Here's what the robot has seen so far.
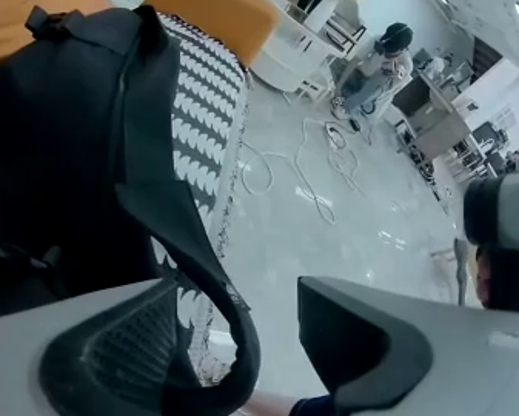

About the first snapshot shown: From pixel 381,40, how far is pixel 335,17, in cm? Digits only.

139.6

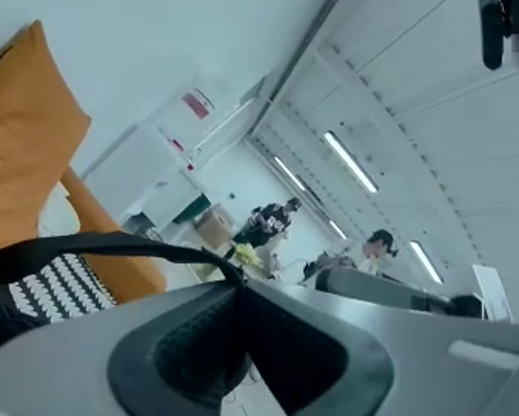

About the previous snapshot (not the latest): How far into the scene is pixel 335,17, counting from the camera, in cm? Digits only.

208.9

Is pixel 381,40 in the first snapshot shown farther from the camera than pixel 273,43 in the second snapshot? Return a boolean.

false

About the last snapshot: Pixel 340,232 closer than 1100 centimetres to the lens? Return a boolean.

true

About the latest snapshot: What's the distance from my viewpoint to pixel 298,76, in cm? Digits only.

296.3

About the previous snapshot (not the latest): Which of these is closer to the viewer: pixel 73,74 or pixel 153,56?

pixel 73,74

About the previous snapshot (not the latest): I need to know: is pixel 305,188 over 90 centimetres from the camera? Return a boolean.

true

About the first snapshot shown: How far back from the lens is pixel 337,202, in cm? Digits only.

124.5

